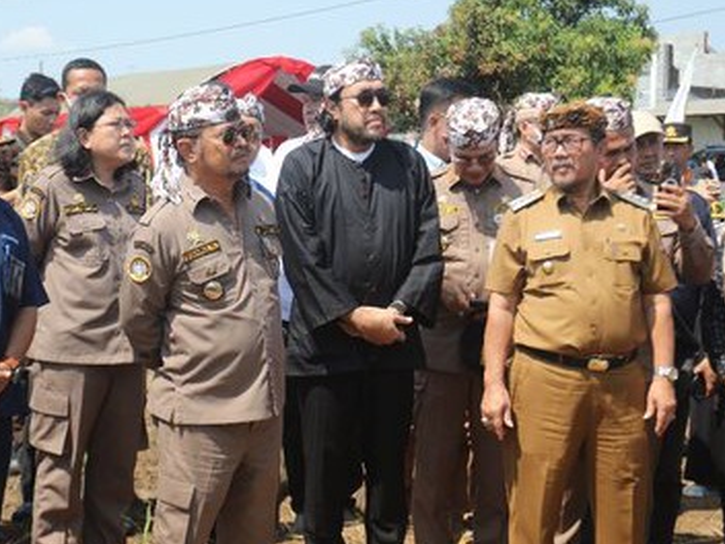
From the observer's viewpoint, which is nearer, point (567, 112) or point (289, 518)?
point (567, 112)

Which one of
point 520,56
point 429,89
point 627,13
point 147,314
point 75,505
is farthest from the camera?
point 627,13

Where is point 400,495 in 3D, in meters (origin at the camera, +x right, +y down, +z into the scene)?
(0.16, 0.95, 4.78)

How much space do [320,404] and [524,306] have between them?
0.92 m

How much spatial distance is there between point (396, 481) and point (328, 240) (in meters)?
1.06

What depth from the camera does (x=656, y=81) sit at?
36872 mm

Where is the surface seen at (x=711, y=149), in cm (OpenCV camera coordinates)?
(615, -218, 2046)

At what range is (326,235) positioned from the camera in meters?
4.66

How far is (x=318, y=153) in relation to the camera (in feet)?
15.6

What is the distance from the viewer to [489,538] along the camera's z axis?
17.2 feet

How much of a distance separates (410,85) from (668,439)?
1796 cm

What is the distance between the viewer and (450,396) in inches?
203

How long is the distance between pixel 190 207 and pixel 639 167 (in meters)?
2.42

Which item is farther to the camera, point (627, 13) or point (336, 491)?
point (627, 13)

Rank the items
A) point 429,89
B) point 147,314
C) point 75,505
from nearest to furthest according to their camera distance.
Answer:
point 147,314 < point 75,505 < point 429,89

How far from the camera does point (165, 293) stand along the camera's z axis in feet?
13.4

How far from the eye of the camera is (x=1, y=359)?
4.00 metres

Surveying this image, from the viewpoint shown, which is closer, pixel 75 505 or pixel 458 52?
pixel 75 505

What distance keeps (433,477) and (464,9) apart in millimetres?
18427

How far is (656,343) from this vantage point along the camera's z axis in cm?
450

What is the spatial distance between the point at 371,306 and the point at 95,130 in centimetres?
149

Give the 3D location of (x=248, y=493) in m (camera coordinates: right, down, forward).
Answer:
(-0.43, 0.83, 4.16)

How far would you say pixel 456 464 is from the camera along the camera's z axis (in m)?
5.28
